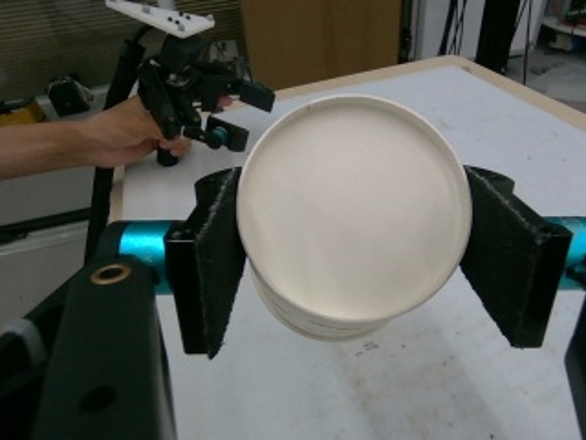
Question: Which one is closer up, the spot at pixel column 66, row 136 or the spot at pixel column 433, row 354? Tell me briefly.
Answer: the spot at pixel column 433, row 354

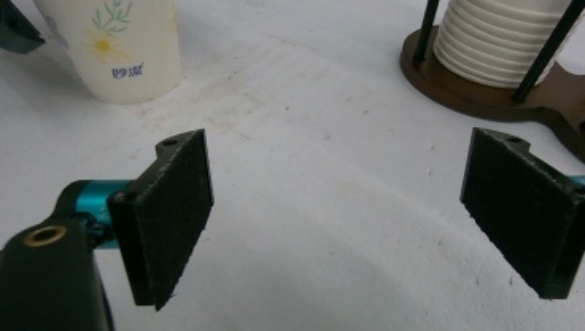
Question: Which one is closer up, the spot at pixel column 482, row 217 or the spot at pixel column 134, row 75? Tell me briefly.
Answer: the spot at pixel column 482, row 217

